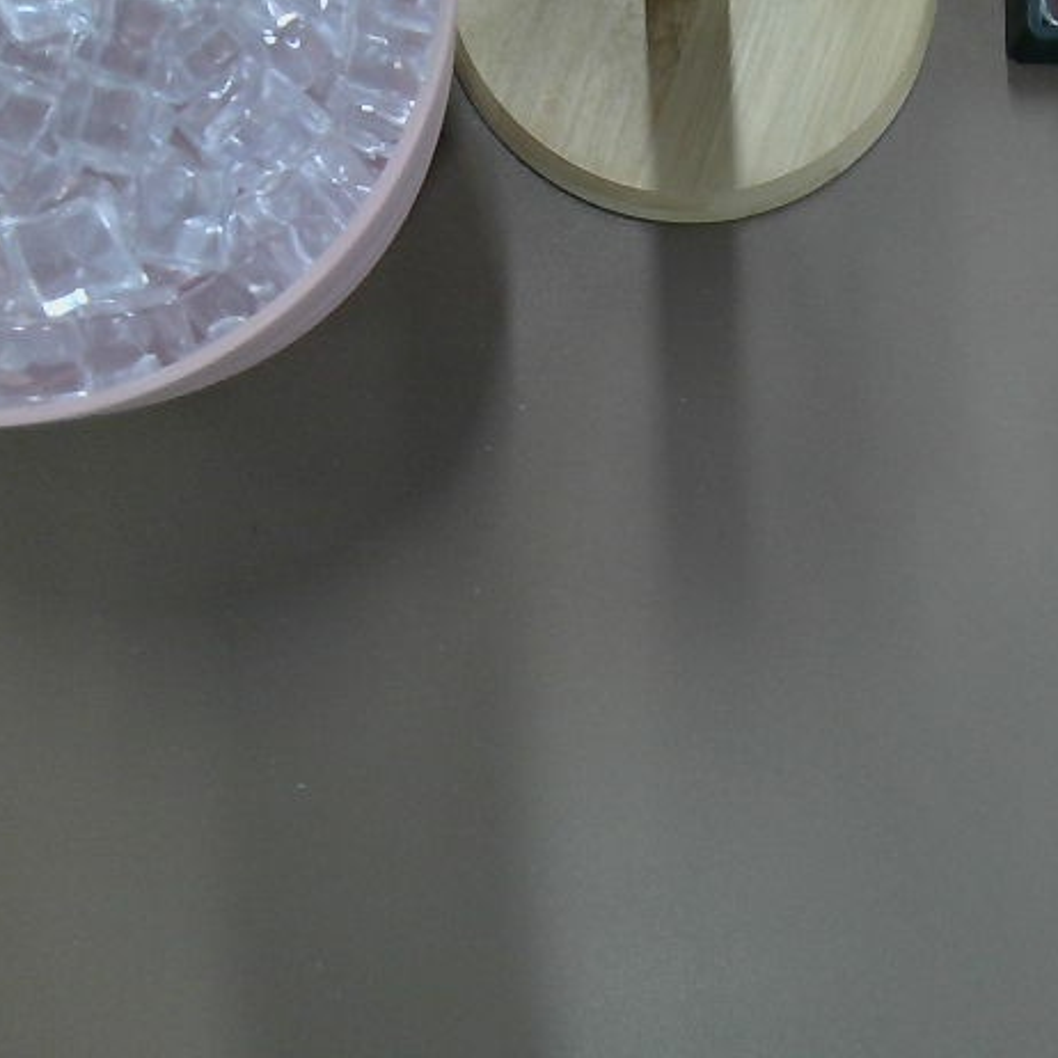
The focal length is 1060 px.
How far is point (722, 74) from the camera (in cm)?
31.4
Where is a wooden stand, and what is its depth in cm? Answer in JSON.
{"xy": [681, 90], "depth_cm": 31.3}
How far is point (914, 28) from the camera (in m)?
0.318
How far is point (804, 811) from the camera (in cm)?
31.7
